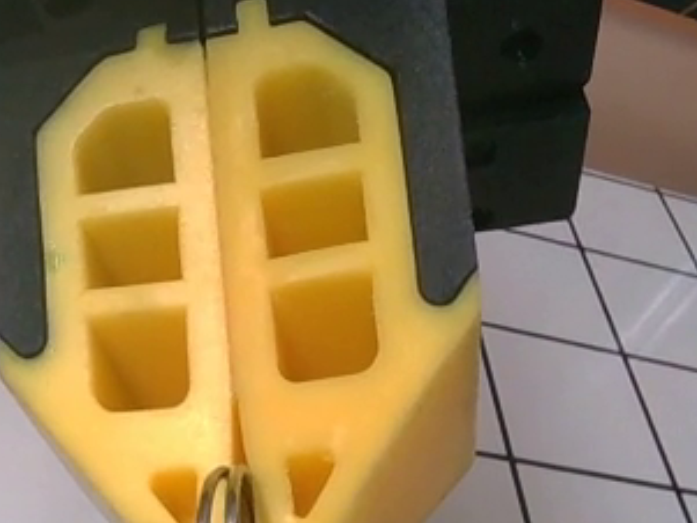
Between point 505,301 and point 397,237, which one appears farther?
point 505,301

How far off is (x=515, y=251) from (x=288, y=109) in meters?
0.532

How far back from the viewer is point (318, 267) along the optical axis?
3.69 inches

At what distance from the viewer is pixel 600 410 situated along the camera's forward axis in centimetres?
53.3

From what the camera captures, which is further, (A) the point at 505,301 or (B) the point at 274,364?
(A) the point at 505,301

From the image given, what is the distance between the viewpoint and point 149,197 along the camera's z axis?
9.8cm

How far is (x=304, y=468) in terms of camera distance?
89 millimetres

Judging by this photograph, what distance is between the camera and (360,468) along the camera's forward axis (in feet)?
0.287

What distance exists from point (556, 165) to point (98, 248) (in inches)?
3.20

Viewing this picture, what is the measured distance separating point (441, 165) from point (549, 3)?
0.160 ft

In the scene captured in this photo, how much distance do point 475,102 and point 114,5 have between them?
58 millimetres

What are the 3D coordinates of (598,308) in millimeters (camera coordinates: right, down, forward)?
(158, 32, 611)

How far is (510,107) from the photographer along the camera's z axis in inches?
5.81

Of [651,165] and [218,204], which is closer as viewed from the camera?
[218,204]

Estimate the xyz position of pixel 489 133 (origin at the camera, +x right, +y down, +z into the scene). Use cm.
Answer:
(2.1, -1.9, 14.6)

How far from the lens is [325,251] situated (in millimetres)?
95

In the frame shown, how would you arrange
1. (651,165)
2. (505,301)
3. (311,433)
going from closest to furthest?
1. (311,433)
2. (505,301)
3. (651,165)

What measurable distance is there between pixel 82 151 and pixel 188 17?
2.0 centimetres

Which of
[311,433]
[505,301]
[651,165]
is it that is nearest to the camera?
[311,433]

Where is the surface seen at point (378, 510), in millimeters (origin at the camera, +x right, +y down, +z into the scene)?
(3, 25, 91)

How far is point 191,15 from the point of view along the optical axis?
109mm

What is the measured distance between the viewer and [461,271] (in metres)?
0.093

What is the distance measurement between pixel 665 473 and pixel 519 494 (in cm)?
10.3
